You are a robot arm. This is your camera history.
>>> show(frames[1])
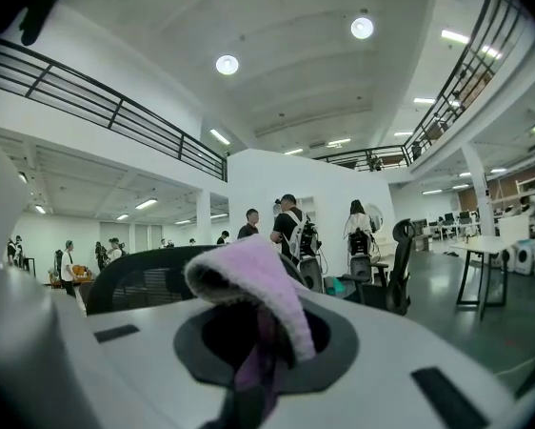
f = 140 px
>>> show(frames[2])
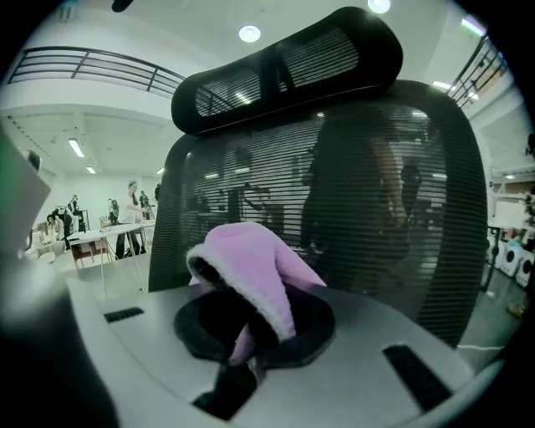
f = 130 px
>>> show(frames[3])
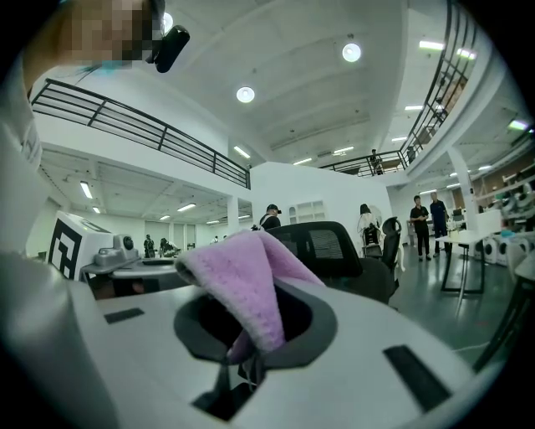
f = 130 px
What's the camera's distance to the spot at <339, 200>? 2.76 m
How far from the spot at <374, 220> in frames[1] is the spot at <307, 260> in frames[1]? 1.97 m
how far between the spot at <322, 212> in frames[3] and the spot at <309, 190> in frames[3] 0.68 m
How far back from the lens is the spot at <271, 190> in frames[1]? 3.24 m
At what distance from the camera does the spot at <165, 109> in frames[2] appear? 1.52 m
